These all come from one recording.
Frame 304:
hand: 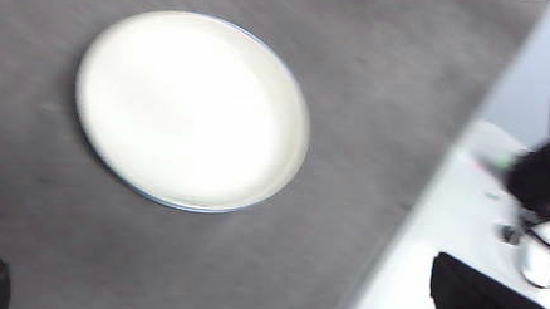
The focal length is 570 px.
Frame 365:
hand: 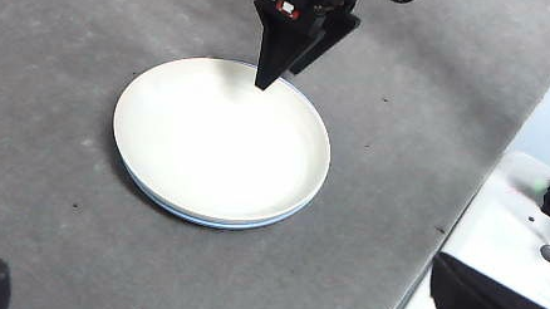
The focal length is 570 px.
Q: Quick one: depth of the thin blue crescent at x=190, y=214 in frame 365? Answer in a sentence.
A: The camera is separated from the thin blue crescent at x=190, y=214 in frame 365 by 48.6 cm.
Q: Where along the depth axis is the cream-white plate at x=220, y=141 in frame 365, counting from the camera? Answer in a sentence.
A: The photo places the cream-white plate at x=220, y=141 in frame 365 at a depth of 54.5 cm.
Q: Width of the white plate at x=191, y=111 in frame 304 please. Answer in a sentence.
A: The width across the white plate at x=191, y=111 in frame 304 works out to 20.8 cm.
